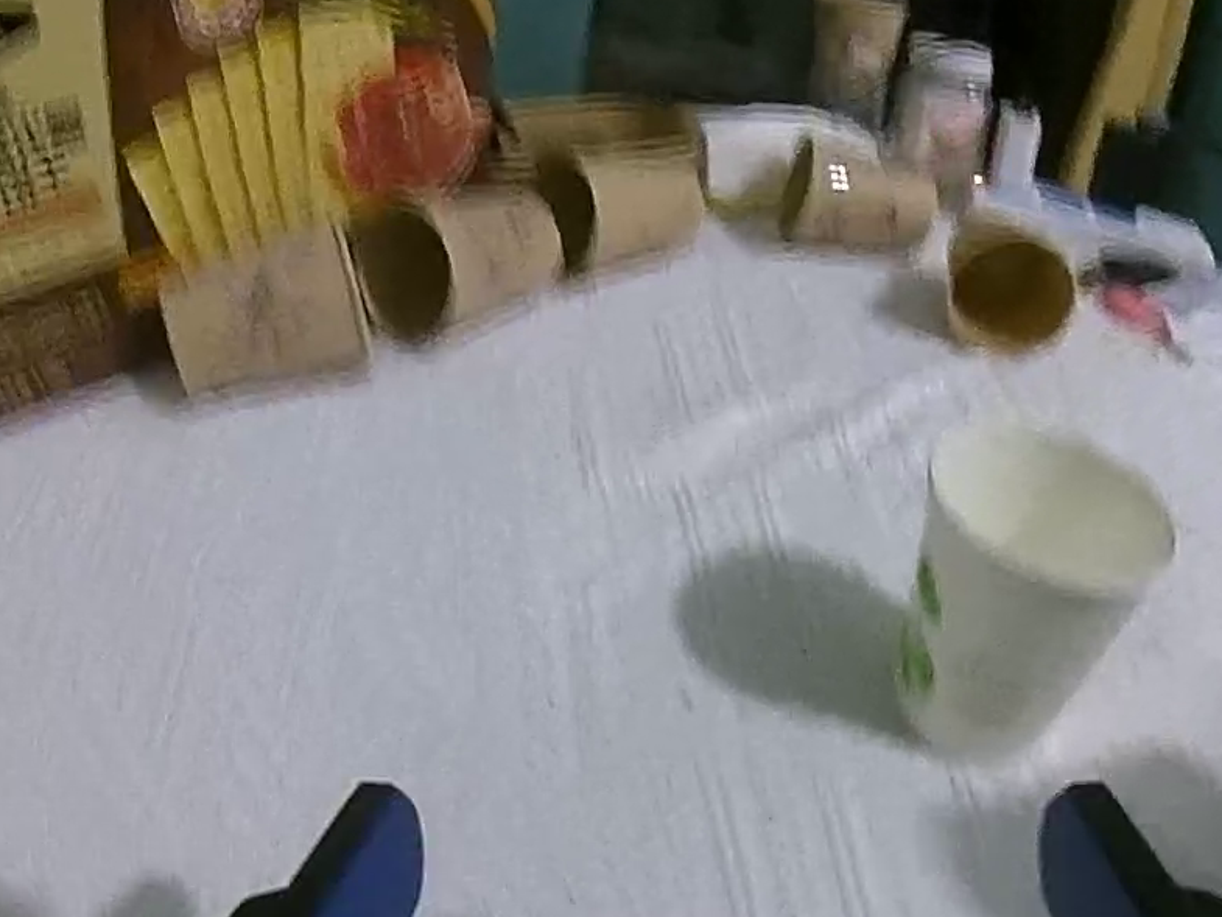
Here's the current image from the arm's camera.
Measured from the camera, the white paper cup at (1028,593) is 9 inches away.
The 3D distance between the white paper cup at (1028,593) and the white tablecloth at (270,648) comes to 9 inches.
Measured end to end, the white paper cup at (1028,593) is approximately 4 inches.
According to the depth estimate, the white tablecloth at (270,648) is 11 inches from the camera.
